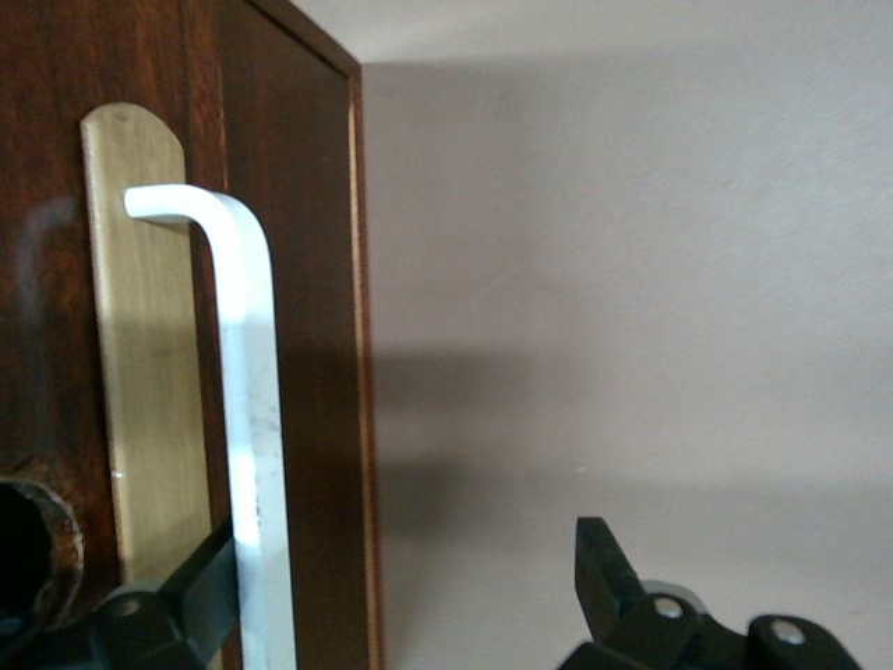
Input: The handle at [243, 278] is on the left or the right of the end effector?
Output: The answer is left.
